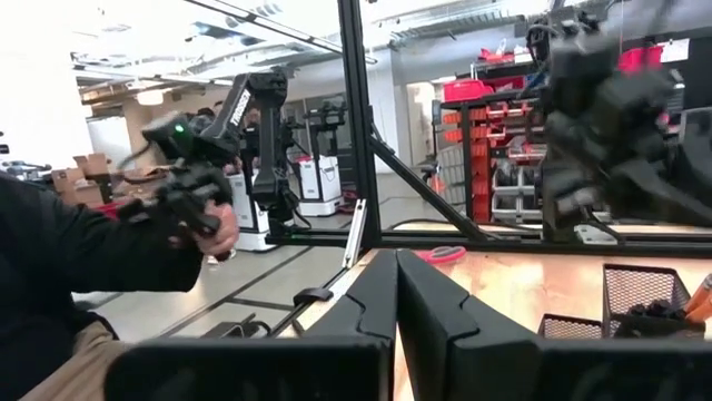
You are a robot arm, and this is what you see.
Operator: Range to the spot at pixel (152, 61), in centimeters?
Robot: 477.9
Operator: For this image, is the camera closer to the spot at pixel (527, 318) or not, when compared with the spot at pixel (485, 173)?
Robot: Yes.
Operator: Along the camera's depth axis, how much farther is the spot at pixel (461, 256) than the spot at pixel (567, 303), in centimeters?
Robot: 19.8
